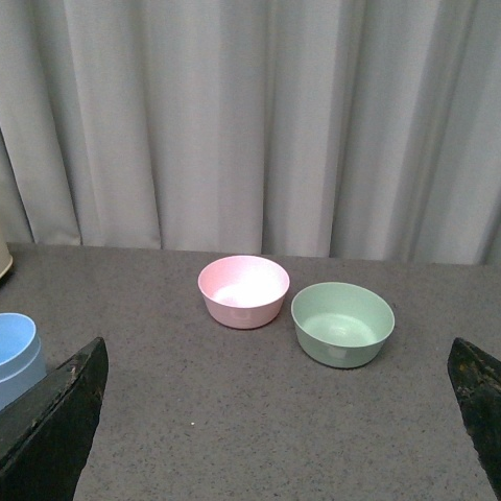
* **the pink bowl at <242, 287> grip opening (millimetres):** 113
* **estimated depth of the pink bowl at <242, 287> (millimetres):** 609
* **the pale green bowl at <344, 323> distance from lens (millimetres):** 539
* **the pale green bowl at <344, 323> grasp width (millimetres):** 116
